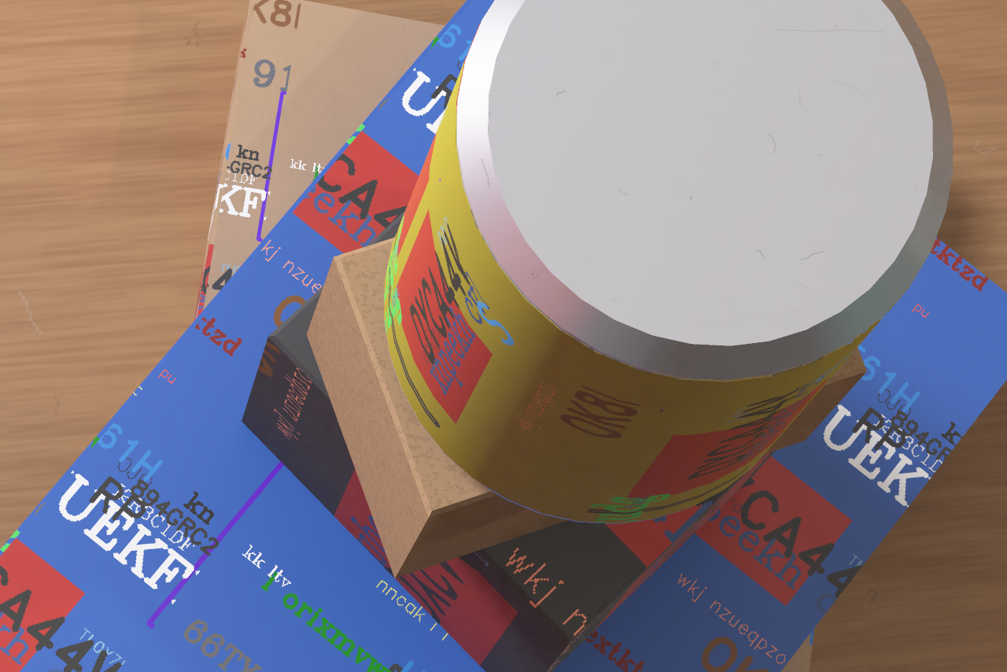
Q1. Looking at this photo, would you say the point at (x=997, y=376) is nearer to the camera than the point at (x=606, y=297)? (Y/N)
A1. N

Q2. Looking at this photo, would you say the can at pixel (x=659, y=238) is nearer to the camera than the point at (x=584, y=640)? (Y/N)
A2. Y

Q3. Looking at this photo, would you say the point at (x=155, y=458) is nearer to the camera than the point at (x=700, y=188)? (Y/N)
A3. N

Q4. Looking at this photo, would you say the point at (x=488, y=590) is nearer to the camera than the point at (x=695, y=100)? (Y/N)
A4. N

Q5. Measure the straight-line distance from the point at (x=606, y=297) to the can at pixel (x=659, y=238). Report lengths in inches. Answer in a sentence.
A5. The real-world distance between the point at (x=606, y=297) and the can at pixel (x=659, y=238) is approximately 0.5 inches.

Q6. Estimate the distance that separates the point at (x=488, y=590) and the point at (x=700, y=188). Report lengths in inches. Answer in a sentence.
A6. Taking depth into account, the point at (x=488, y=590) and the point at (x=700, y=188) are 7.2 inches apart.

